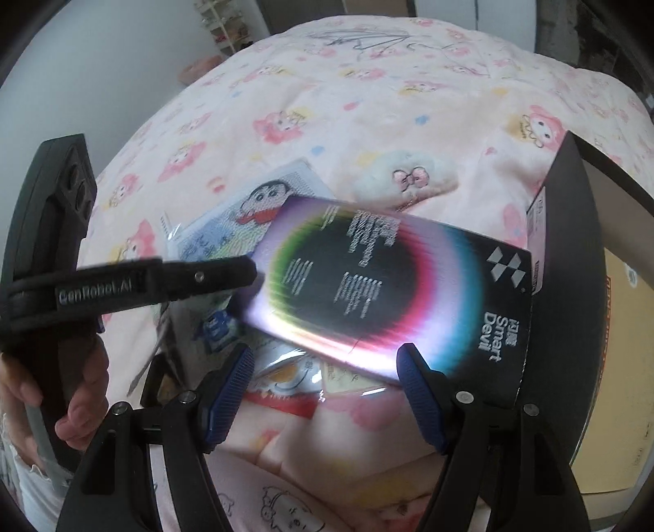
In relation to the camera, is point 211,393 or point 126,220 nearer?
point 211,393

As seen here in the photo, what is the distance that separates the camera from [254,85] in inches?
12.95

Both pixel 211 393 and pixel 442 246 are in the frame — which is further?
pixel 442 246

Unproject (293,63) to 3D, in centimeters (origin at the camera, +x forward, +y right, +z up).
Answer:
(37.0, -6.2, 44.0)

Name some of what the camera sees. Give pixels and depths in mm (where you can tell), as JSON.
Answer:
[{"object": "tan package", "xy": [613, 368]}, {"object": "black open container", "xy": [572, 246]}, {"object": "bow", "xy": [409, 180], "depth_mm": 201}, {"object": "rainbow ring", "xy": [388, 287]}]

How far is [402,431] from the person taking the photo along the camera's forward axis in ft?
0.38

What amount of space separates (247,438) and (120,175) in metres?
0.57

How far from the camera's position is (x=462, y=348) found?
0.370ft

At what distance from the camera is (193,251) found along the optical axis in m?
0.22

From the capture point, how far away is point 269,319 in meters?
0.15

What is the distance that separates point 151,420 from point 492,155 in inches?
11.90

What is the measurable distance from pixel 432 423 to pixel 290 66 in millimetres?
562

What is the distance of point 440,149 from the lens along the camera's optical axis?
21.7 centimetres

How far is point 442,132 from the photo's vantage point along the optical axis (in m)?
0.22

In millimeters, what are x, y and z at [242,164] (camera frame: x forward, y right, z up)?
(283, -102, 144)

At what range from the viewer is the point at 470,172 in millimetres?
197

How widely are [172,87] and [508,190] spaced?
221.0 centimetres

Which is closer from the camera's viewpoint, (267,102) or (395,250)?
(395,250)
